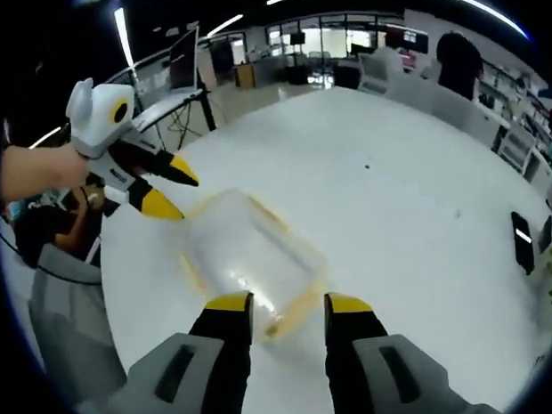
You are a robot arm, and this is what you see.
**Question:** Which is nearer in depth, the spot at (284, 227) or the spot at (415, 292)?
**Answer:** The spot at (415, 292)

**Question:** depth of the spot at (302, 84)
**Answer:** Approx. 154.4 inches

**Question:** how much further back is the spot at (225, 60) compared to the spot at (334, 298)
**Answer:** Approx. 146.6 inches

